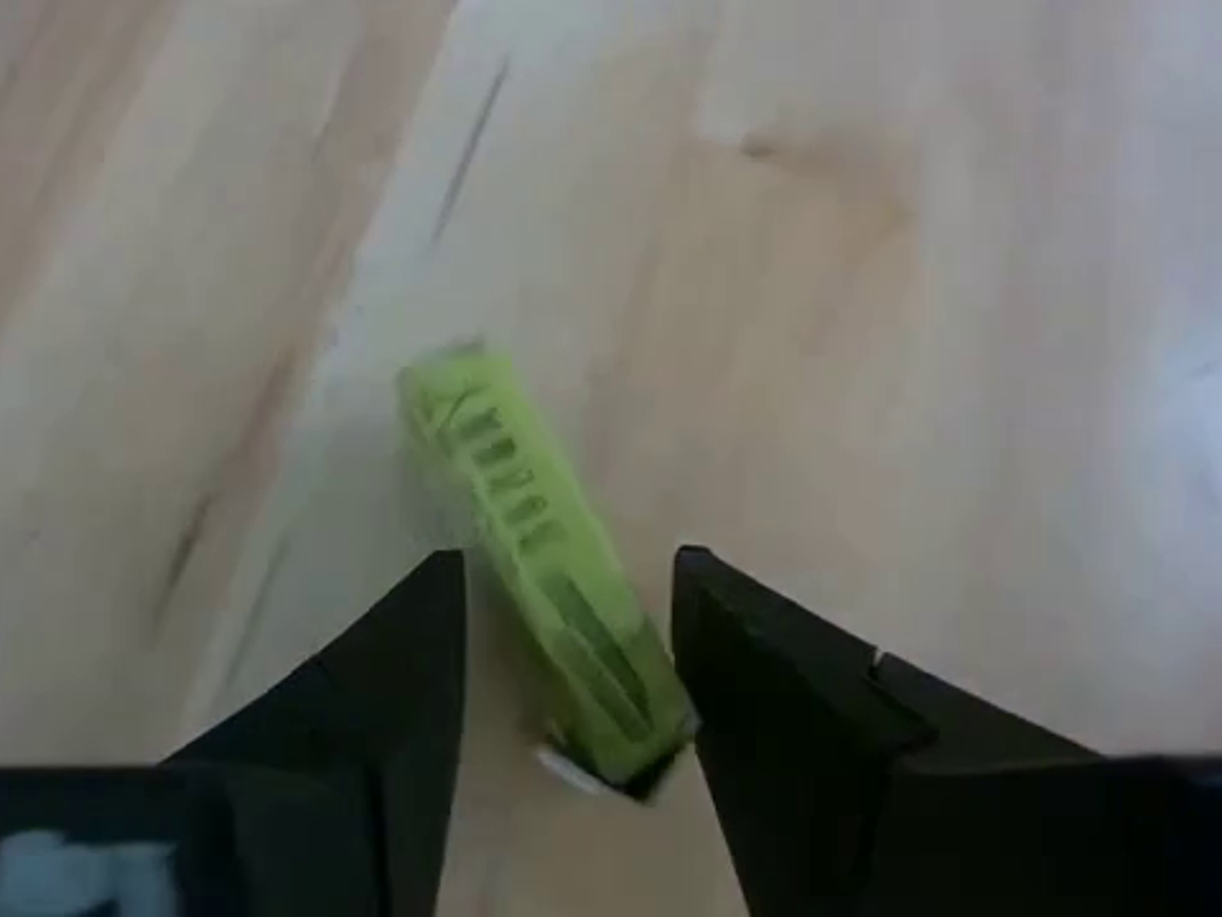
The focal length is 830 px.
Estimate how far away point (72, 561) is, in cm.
11.4
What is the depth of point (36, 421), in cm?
11.9
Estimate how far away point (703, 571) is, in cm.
10.0
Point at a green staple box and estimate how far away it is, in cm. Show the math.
Position in the image: (622, 717)
Edges: (508, 590), (610, 542)
Apparent span = sqrt((610 - 508)^2 + (590 - 542)^2) = 113 px
Real span: about 1.3 cm
Distance = focal length * real span / apparent span = 830 * 1.3 / 113 = 9.5 cm
